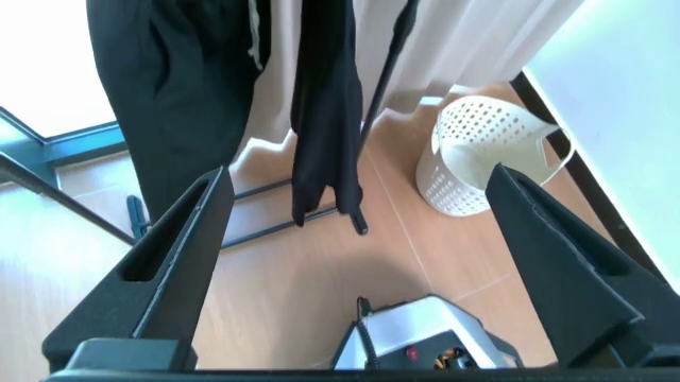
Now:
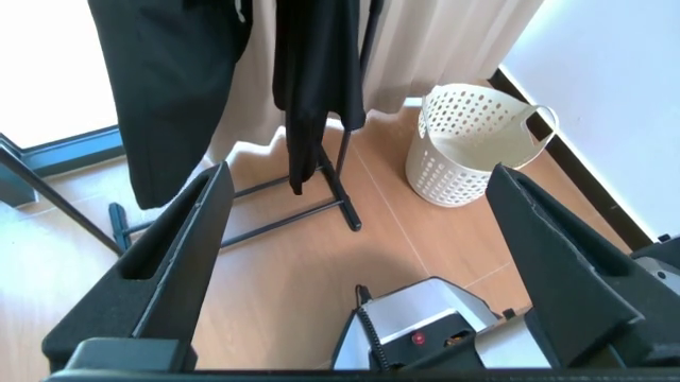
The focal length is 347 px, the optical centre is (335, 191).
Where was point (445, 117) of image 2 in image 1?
[461, 125]
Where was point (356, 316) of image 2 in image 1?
[356, 328]
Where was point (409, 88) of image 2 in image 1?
[425, 91]
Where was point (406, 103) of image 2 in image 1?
[422, 102]
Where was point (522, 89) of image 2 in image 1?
[543, 96]
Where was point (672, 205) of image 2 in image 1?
out of view
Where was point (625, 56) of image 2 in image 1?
[655, 77]
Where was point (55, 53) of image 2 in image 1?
[76, 52]
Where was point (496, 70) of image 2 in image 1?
[519, 73]
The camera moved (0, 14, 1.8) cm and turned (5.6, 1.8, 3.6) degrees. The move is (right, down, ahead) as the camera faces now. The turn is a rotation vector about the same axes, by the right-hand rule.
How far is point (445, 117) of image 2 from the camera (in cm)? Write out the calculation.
Match in image 1: (461, 125)
Lens distortion: small
Without the rotation = (461, 125) rotated by (-5.6, -1.8, -3.6) degrees = (444, 153)
Disparity in y = 153 - 117 = 36 px
Pixels from centre = 153 - 191 = -38 px
Depth = (focal length * move down - pixels from centre * move ahead) / disparity = (347 * 14 - (-38) * 1.8) / 36 = (4858 - (-68.4)) / 36 = 4926.4 / 36 = 136.8 cm
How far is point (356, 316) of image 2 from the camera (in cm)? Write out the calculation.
Match in image 1: (356, 328)
Lens distortion: small
Without the rotation = (356, 328) rotated by (-5.6, -1.8, -3.6) degrees = (356, 367)
Disparity in y = 367 - 316 = 51 px
Pixels from centre = 367 - 191 = 176 px
Depth = (focal length * move down - pixels from centre * move ahead) / disparity = (347 * 14 - 176 * 1.8) / 51 = (4858 - 316.8) / 51 = 4541.2 / 51 = 89.0 cm
